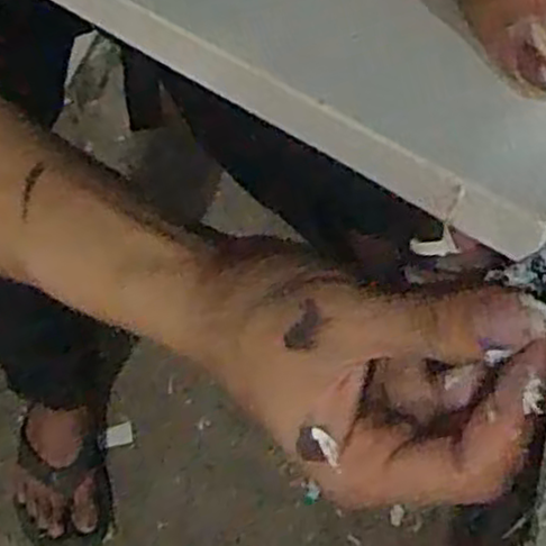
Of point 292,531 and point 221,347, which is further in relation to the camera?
point 292,531

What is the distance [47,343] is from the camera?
1034 millimetres

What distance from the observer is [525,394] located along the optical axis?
206 millimetres

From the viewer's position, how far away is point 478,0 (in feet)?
0.721

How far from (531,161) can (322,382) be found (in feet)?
0.282

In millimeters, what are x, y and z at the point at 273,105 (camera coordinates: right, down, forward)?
(0, -48, 240)

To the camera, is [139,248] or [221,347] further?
[139,248]

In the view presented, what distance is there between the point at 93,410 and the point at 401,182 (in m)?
0.856

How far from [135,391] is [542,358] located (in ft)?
2.865

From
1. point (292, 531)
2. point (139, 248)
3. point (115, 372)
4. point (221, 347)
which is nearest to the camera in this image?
point (221, 347)

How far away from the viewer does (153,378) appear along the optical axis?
41.13 inches

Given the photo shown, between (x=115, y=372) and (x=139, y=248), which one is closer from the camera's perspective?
(x=139, y=248)

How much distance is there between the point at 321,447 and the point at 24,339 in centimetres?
84.8

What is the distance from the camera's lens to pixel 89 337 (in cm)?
104.6

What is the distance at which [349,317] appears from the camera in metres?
0.225

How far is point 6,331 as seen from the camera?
1.005 metres

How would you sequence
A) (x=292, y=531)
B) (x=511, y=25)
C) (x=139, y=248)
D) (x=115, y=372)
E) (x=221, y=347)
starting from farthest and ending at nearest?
(x=115, y=372), (x=292, y=531), (x=139, y=248), (x=221, y=347), (x=511, y=25)

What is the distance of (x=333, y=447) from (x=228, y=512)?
76.3 cm

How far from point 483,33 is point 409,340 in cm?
8.5

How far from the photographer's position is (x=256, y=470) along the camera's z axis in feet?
3.217

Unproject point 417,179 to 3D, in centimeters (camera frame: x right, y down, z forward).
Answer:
(3.7, -2.4, 21.2)

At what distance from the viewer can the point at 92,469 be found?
97.5cm

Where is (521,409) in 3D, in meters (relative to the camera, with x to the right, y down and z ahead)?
(0.064, 0.035, 0.207)
